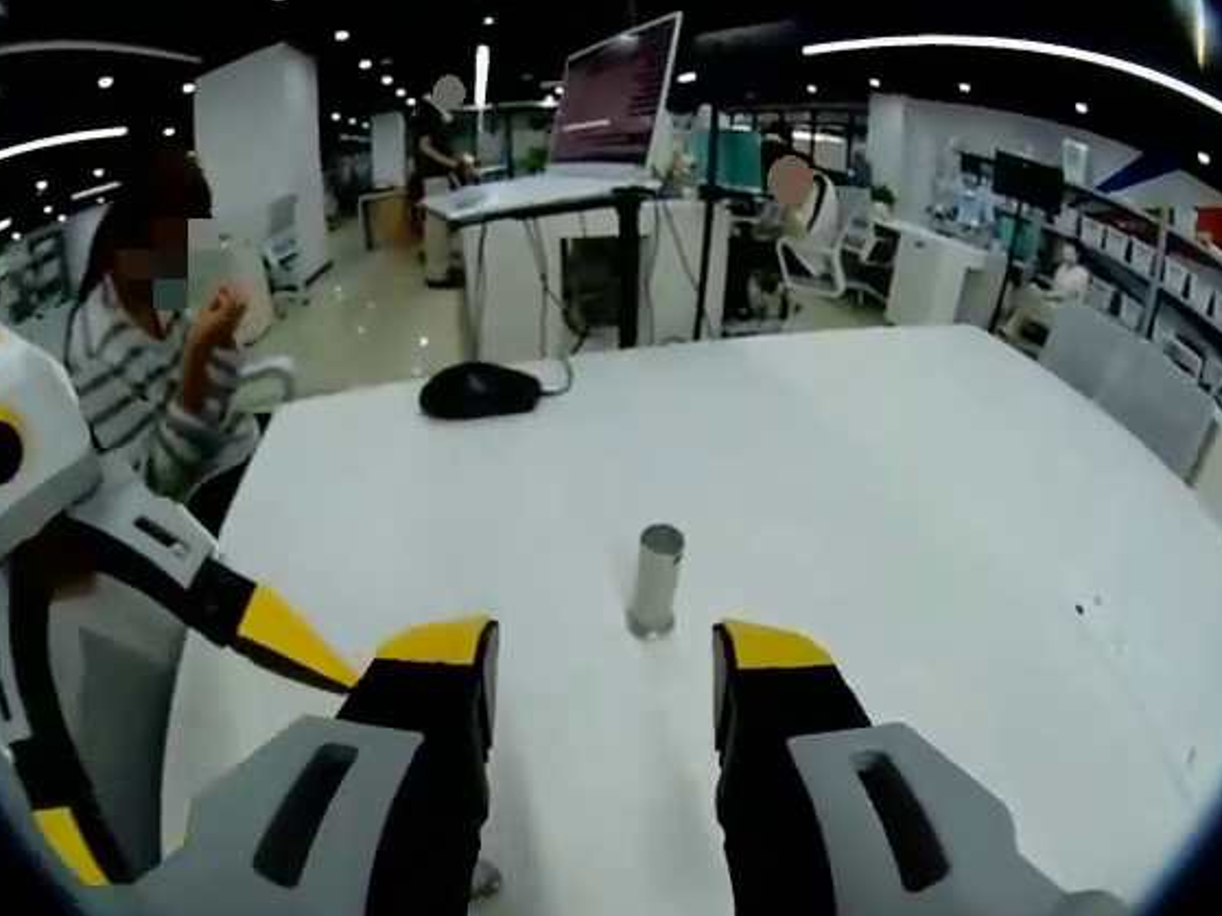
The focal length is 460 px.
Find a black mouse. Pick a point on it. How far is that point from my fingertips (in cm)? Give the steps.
Where the fingertips would meet: pixel (605, 633), depth: about 12.5 cm
Black mouse: pixel (484, 388), depth: about 38.9 cm
Forward = object depth - fingertip depth = 38.9 - 12.5 = 26.4 cm
Right of the fingertips: about -9.6 cm
Down from the fingertips: about -9.1 cm
Total distance = sqrt(forward^2 + right^2 + down^2) = sqrt(26.4^2 + (-9.6)^2 + (-9.1)^2) = 29.5 cm
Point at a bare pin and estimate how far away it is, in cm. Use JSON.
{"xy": [654, 580], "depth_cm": 19.3}
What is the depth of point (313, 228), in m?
3.524
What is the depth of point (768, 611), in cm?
22.6
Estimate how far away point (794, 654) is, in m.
0.082
